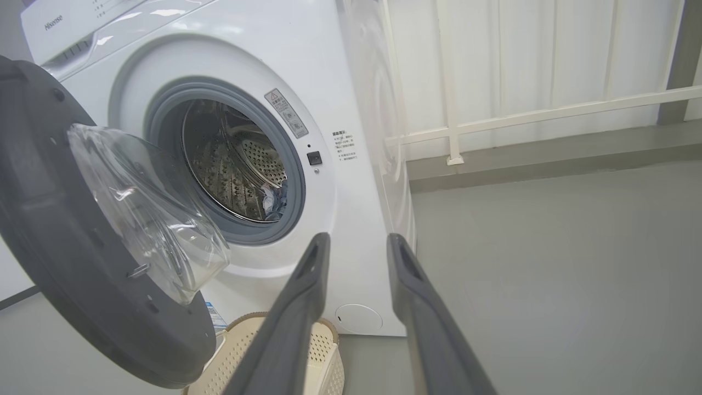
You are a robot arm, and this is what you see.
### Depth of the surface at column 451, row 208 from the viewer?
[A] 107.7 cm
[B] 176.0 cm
[A]

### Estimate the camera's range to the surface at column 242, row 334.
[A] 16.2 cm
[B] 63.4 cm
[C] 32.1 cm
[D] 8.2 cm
[B]

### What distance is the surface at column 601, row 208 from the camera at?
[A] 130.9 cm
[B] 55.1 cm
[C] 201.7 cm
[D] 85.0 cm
[D]

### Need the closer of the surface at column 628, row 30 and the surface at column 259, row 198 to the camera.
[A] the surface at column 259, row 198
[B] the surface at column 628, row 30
[A]

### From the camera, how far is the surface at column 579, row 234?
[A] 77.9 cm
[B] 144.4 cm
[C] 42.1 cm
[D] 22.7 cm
[A]

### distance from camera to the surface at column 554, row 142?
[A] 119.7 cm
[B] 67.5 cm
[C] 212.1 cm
[A]

